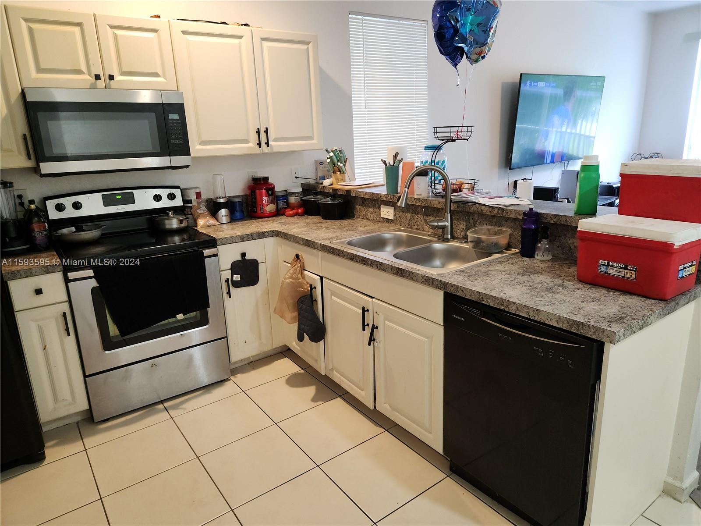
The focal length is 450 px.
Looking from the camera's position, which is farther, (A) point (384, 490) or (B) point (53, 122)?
(B) point (53, 122)

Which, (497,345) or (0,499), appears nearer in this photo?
(497,345)

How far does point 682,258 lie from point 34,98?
9.04 ft

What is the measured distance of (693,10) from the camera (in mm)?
5570

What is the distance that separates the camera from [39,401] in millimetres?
2227

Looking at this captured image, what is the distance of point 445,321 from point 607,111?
540 cm

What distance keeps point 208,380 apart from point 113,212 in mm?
1138

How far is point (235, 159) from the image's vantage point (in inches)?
124

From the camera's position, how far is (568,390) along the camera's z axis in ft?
4.44

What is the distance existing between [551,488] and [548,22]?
4818 mm

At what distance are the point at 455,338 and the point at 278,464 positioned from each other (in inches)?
40.1

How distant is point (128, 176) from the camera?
9.13ft

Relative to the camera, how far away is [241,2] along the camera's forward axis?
2.99 m

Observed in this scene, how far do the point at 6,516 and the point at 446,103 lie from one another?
13.6 ft

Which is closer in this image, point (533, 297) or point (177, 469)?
point (533, 297)

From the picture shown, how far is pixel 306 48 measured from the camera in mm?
2928

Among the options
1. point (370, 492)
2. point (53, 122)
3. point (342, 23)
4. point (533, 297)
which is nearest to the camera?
point (533, 297)

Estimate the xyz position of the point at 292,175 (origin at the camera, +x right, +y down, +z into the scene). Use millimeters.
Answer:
(-440, -664, 3445)

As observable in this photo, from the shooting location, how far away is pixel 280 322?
296 cm

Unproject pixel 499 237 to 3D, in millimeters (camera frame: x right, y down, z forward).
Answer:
(676, -115, 2053)

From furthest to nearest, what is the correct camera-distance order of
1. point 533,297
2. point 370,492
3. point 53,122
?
point 53,122 → point 370,492 → point 533,297

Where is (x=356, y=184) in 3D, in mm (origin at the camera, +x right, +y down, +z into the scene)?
(40, -534, 3080)

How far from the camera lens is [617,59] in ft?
18.4
